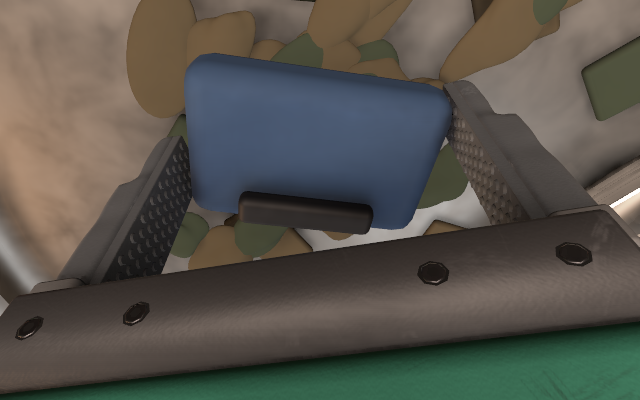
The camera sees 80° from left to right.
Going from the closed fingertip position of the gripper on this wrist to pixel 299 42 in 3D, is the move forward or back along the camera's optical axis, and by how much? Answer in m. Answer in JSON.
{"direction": "forward", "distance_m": 0.068}

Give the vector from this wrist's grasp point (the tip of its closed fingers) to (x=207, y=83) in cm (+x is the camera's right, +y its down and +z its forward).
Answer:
(-3.1, -0.9, -3.4)

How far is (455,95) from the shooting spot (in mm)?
129

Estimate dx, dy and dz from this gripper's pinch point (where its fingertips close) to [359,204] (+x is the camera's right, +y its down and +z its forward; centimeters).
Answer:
(1.8, 2.8, -0.8)

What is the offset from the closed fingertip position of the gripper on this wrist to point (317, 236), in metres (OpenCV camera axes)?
(0.001, 0.062, 0.221)

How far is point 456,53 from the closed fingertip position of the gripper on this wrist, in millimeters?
127

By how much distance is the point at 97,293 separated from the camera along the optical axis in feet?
0.235

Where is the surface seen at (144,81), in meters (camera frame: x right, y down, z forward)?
(-0.106, -0.071, 0.230)

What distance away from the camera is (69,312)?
0.227 ft

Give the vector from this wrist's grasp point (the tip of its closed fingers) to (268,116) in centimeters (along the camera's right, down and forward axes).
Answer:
(-1.3, 0.0, -2.8)

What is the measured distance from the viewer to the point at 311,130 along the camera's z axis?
4.93 inches

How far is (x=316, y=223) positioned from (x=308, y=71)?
0.053 meters

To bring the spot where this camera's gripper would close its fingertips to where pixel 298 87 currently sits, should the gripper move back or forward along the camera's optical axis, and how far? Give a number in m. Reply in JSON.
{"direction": "back", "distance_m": 0.032}

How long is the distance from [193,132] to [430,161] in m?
0.082

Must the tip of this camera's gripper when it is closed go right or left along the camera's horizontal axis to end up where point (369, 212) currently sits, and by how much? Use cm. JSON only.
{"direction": "right", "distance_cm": 2.1}

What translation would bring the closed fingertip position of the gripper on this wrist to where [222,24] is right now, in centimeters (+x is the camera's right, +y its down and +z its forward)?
(-5.1, -7.0, 6.0)

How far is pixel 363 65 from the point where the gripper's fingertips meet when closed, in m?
0.096

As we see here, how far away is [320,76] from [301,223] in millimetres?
52

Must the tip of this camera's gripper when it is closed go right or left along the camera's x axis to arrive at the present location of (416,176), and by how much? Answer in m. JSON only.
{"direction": "right", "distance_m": 0.038}

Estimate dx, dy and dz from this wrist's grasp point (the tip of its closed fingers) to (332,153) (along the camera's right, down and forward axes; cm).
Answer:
(0.7, 1.1, -2.0)
